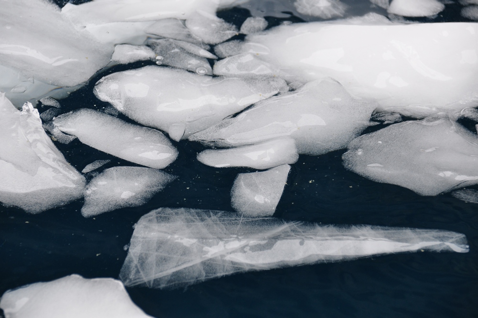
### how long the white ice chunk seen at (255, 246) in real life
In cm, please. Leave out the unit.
58.0

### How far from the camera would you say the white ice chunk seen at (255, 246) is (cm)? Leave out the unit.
80.8

